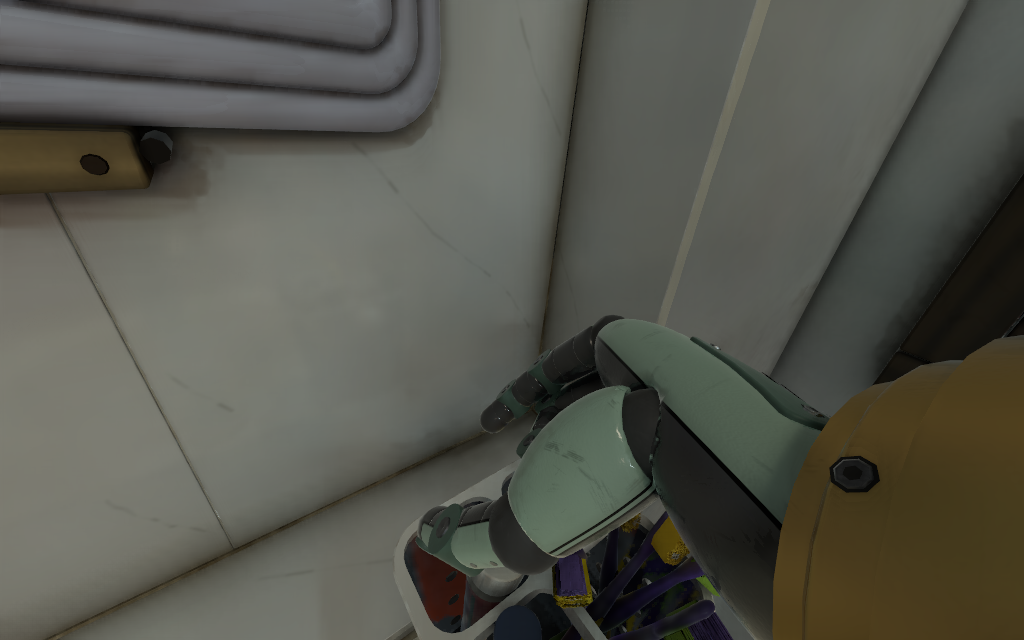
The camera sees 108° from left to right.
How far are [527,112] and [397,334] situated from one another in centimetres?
17.9

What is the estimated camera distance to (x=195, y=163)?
0.552 feet

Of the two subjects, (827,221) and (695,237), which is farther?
(827,221)

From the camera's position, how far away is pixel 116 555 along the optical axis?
224mm

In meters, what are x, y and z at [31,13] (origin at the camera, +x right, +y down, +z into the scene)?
(-0.146, -0.093, 0.114)

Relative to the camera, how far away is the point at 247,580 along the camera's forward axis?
25.7 cm

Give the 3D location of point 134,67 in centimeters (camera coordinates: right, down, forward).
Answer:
(-13.2, -8.8, 13.1)

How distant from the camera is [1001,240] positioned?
0.34m

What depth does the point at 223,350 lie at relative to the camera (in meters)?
0.21

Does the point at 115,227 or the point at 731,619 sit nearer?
the point at 115,227

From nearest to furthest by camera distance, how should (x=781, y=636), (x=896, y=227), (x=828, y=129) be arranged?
1. (x=781, y=636)
2. (x=828, y=129)
3. (x=896, y=227)

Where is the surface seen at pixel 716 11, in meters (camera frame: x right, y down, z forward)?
(0.103, -0.155, 0.189)

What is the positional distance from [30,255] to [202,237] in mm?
56

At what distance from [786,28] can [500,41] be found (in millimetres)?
155

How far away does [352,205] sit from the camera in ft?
0.71

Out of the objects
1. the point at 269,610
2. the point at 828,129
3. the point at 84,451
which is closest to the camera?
the point at 84,451

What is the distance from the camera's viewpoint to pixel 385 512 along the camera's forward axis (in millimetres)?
305

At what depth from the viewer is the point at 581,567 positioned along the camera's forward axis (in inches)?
5.05

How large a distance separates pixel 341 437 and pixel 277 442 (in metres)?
0.04

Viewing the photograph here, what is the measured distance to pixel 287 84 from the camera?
158mm

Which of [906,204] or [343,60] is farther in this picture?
[906,204]

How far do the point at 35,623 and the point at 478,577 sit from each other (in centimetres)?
26.9

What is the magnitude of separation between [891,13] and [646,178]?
22.3 cm
